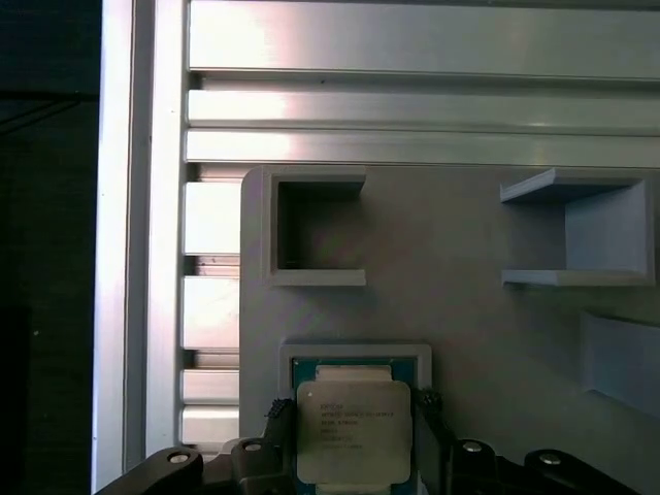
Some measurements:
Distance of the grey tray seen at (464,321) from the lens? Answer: It's roughly 168 mm from the lens.
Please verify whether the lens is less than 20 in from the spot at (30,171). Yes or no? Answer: no
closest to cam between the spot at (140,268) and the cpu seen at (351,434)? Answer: The cpu seen at (351,434) is closest.
